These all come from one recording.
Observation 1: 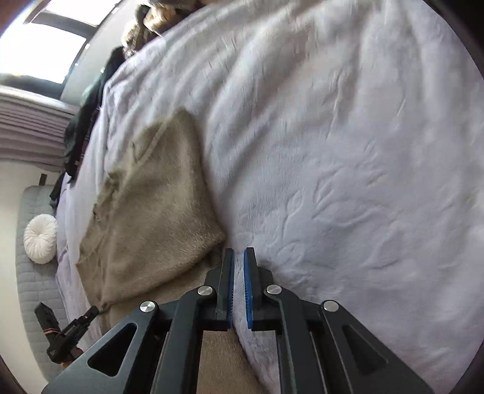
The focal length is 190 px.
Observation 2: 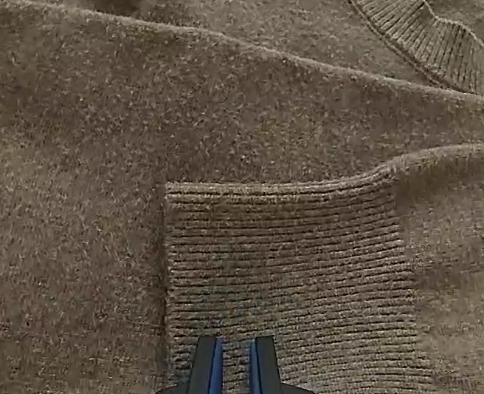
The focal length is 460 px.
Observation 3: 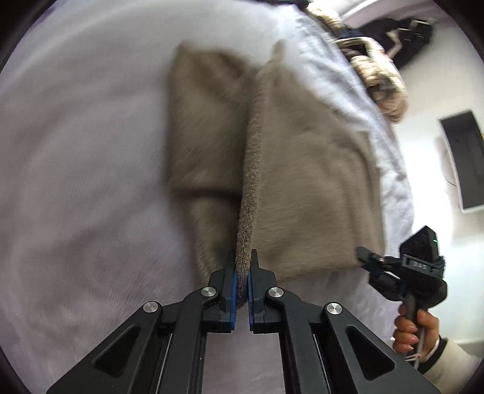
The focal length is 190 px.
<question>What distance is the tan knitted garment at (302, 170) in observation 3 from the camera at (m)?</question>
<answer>The tan knitted garment at (302, 170) in observation 3 sits about 0.195 metres away.</answer>
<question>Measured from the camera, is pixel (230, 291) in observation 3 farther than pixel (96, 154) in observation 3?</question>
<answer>no</answer>
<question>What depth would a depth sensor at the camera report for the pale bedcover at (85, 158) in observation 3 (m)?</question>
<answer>The depth is 0.097 metres.</answer>
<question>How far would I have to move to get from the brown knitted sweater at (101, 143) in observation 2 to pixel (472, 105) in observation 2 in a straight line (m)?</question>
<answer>About 0.138 metres.</answer>
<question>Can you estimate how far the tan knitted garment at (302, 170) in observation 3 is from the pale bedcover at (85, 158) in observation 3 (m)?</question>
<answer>roughly 0.207 metres</answer>
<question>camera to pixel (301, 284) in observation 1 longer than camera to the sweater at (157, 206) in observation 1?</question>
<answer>no</answer>
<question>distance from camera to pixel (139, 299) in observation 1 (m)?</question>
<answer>Roughly 0.187 metres from the viewpoint.</answer>
